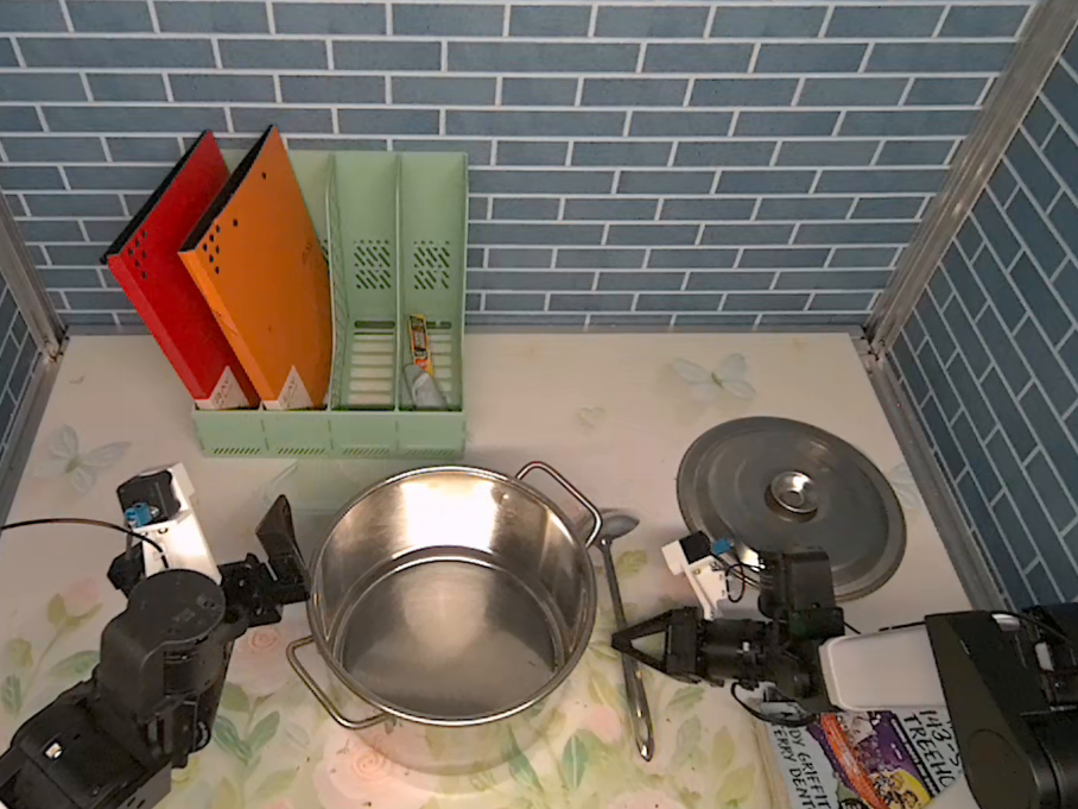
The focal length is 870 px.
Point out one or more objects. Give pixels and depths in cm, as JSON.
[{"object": "green file organizer", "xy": [398, 232], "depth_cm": 112.5}, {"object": "orange folder", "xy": [259, 260], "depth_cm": 90.9}, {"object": "red folder", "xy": [147, 253], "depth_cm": 90.6}, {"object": "small item in organizer", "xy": [426, 387], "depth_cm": 114.7}]
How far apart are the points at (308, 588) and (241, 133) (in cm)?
60.1
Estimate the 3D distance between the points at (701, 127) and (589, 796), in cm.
74.5
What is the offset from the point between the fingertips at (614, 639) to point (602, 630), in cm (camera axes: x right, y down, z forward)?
-0.7, -0.2, 2.9
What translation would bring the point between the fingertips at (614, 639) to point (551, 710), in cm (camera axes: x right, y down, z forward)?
-7.4, 5.4, -5.9
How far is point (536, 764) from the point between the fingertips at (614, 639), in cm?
15.1
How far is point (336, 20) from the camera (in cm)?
92.4
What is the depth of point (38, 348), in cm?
125.2
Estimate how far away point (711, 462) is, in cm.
108.3
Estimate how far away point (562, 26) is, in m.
0.928
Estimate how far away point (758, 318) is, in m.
1.270
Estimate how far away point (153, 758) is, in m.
0.528
